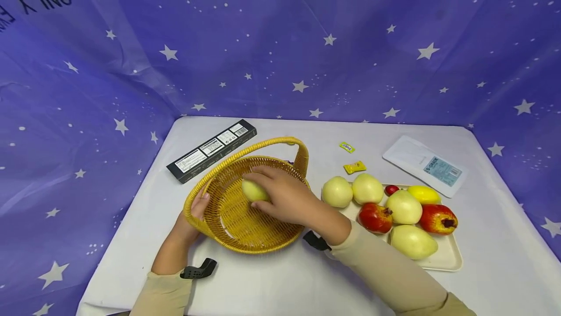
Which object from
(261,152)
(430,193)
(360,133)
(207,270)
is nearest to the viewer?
(207,270)

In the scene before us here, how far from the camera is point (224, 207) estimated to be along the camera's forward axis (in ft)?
1.74

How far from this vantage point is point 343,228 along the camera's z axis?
1.074ft

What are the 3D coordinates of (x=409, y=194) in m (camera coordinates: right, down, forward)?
(0.301, 0.095, 0.483)

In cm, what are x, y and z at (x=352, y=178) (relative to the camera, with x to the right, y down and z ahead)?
(19.8, 6.2, 57.8)

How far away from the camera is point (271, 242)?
0.48m

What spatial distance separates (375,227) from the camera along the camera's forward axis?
17.70 inches

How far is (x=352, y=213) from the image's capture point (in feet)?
1.69

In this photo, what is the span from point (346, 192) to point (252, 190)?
235 millimetres

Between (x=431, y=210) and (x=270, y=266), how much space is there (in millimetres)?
391

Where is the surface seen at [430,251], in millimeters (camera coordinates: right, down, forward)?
(303, 210, 419)

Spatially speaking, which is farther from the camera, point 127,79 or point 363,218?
point 127,79

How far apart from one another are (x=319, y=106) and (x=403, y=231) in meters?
0.44

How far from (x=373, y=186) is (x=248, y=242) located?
0.33 metres

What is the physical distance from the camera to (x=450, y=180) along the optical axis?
0.56m

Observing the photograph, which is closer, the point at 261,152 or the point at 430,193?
the point at 430,193

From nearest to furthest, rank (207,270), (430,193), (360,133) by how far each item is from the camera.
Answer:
(207,270)
(430,193)
(360,133)

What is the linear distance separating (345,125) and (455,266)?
1.670ft

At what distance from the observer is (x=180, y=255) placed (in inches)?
16.11

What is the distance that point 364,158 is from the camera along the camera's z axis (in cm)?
61.1

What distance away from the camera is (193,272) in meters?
0.41

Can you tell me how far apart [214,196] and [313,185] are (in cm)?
26.4

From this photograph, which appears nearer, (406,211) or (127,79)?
(406,211)
